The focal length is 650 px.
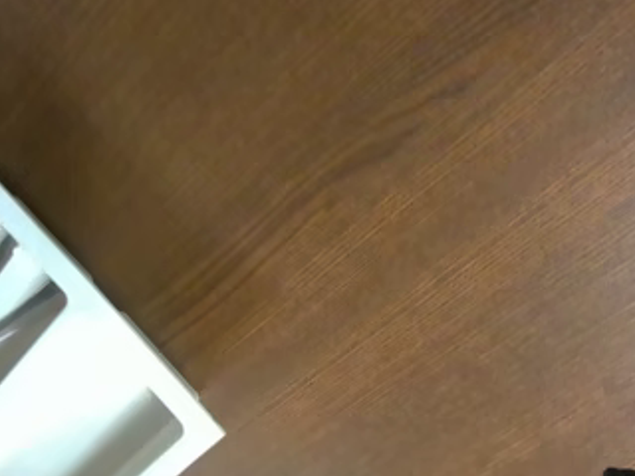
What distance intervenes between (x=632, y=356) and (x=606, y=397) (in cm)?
2.7

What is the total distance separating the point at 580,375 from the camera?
363 mm

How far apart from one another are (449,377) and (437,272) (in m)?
0.063

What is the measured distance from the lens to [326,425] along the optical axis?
399 millimetres

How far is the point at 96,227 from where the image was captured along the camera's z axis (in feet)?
1.336

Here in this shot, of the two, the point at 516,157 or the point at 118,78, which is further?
the point at 118,78

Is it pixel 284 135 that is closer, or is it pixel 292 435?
pixel 284 135

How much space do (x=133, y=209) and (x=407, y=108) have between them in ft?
0.582

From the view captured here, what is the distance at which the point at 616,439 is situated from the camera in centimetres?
36.5

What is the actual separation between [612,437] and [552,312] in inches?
3.15

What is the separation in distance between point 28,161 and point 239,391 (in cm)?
20.2

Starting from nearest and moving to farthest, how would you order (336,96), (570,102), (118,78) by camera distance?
1. (570,102)
2. (336,96)
3. (118,78)

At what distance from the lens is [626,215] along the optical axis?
34.4 cm

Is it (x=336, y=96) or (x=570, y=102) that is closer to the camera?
(x=570, y=102)

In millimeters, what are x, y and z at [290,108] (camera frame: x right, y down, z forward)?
(-16, -73, 369)

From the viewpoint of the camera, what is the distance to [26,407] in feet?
1.407

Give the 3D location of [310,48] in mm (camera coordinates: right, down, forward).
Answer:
(-4, -104, 361)

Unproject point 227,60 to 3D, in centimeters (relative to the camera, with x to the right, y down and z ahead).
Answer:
(-5.2, -10.2, 37.2)

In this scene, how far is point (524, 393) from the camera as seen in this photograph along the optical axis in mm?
371

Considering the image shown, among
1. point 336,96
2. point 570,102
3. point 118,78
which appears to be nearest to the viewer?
point 570,102

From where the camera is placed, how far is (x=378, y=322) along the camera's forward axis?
1.249ft

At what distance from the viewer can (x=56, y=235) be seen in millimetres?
414

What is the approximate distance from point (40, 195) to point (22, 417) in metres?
0.156
